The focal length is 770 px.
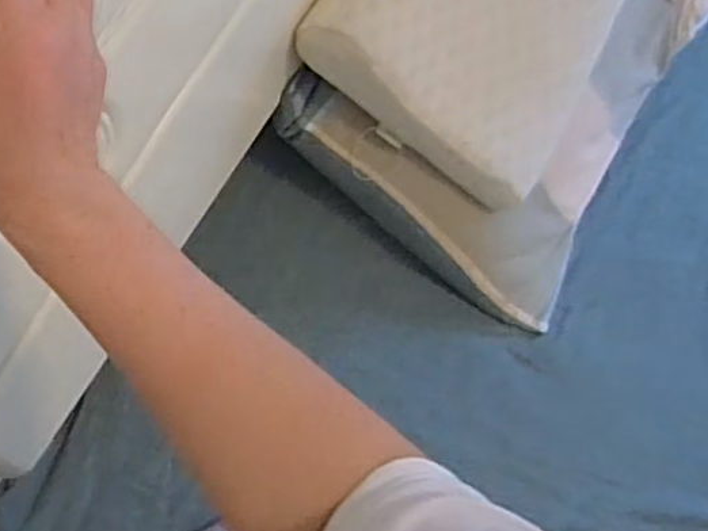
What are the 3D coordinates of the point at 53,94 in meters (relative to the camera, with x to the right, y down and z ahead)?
(-0.121, -0.068, 0.292)

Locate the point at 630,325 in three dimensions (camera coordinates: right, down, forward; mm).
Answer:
(323, 62, 1053)

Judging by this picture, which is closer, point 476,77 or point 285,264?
point 476,77

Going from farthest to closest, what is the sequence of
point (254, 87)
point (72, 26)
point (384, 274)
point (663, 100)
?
1. point (663, 100)
2. point (384, 274)
3. point (254, 87)
4. point (72, 26)

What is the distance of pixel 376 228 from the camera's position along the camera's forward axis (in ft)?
3.122

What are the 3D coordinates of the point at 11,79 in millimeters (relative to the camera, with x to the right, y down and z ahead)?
(-135, -72, 281)

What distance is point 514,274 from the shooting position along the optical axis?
94.1 centimetres

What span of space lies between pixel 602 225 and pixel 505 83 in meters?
0.282

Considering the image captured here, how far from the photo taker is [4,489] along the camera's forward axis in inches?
32.11

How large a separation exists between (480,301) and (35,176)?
71.6 centimetres

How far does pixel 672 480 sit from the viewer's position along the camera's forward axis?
104.1cm

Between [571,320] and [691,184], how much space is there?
10.38 inches

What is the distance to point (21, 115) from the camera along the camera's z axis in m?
0.287

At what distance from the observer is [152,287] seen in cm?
33.1

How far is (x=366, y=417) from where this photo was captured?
0.368 meters

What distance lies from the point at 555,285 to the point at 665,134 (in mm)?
283

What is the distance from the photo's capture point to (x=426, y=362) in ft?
3.156

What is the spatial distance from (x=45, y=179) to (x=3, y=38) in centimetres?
6.0

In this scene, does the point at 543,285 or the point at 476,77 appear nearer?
the point at 476,77

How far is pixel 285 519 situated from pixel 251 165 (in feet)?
2.177

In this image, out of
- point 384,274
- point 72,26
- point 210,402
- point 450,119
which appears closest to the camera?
point 72,26

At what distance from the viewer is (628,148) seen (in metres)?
1.088

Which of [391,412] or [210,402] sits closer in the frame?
[210,402]
